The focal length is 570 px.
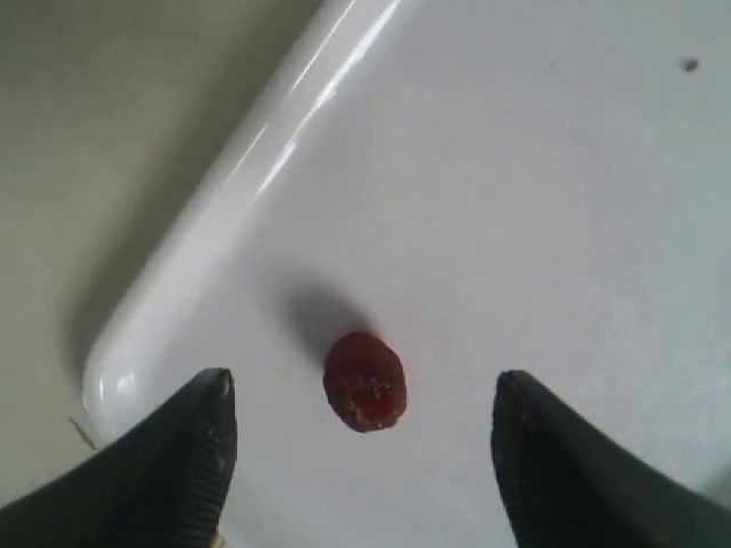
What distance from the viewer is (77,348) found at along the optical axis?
0.201m

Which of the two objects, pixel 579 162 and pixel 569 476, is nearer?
pixel 569 476

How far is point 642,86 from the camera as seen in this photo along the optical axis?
0.153m

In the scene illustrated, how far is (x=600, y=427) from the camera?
177 millimetres

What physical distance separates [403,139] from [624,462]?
0.355 feet

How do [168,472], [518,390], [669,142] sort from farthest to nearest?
[669,142], [518,390], [168,472]

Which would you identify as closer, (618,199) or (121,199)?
(618,199)

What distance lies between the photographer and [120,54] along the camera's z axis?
174 millimetres

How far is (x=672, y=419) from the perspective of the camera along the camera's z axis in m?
0.173

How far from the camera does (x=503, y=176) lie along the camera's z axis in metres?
0.164

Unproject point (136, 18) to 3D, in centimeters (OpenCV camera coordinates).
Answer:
(-7.0, -7.8, 17.1)

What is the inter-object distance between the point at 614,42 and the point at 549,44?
0.055ft

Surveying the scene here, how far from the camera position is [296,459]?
0.195 metres

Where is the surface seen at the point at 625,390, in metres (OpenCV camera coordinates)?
(0.078, 0.035, 0.173)

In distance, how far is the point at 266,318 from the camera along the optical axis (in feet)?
0.606

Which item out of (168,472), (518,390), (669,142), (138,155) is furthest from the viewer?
(138,155)

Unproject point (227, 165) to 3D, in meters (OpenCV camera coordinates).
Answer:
(-0.042, -0.033, 0.172)

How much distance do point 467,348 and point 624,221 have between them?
0.192ft

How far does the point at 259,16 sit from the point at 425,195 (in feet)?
0.235

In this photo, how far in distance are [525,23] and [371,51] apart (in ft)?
0.140

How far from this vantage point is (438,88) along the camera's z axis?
161mm

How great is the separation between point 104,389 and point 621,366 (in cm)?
16.8

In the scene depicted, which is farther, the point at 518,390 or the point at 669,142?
the point at 669,142
